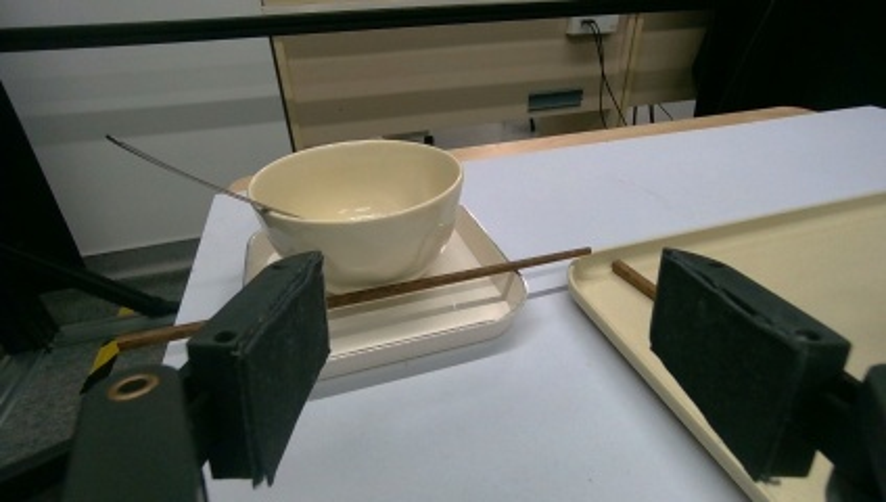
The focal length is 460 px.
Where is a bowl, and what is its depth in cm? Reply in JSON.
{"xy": [370, 191], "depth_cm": 31.5}
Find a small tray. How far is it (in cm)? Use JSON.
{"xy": [391, 329], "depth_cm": 24.5}
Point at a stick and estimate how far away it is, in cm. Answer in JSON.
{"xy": [161, 335], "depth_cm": 21.2}
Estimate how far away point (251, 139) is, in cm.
132.3
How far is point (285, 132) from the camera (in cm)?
134.5
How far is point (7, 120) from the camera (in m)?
0.935
